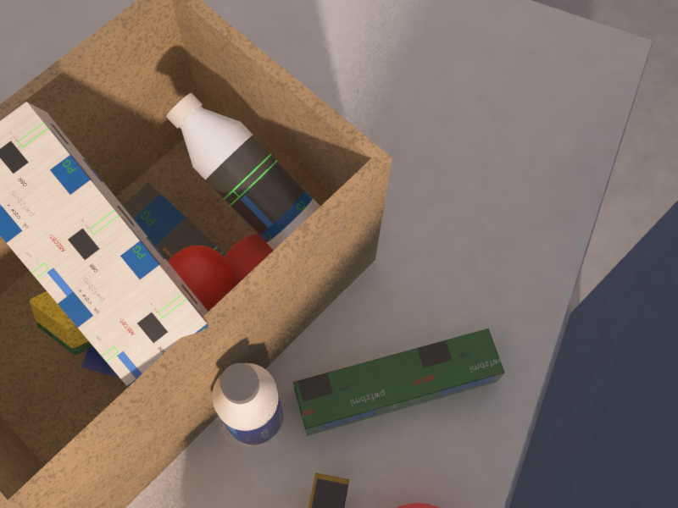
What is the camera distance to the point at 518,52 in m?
0.935

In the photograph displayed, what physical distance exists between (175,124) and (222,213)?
0.181 metres

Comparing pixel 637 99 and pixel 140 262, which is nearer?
pixel 140 262

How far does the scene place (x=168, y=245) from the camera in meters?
0.788

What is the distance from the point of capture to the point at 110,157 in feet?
2.602

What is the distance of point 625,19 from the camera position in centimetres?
206.6

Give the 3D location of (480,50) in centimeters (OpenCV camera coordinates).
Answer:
(16.6, -23.9, 93.5)

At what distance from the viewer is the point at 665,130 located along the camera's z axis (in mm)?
1943

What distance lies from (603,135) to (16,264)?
643 millimetres

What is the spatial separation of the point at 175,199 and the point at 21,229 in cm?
30.8

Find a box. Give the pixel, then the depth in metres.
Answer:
(397, 381), 0.745 metres

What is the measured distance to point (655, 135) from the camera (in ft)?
6.354

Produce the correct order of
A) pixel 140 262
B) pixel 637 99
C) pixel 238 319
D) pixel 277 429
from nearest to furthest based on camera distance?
pixel 140 262
pixel 238 319
pixel 277 429
pixel 637 99

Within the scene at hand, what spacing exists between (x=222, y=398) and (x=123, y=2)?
1.779 ft

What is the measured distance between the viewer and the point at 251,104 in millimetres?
741

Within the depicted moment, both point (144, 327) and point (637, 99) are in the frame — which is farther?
point (637, 99)

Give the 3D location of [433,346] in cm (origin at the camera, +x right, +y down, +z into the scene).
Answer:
(9.0, 8.8, 75.8)

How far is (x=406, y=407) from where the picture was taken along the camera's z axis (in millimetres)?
775
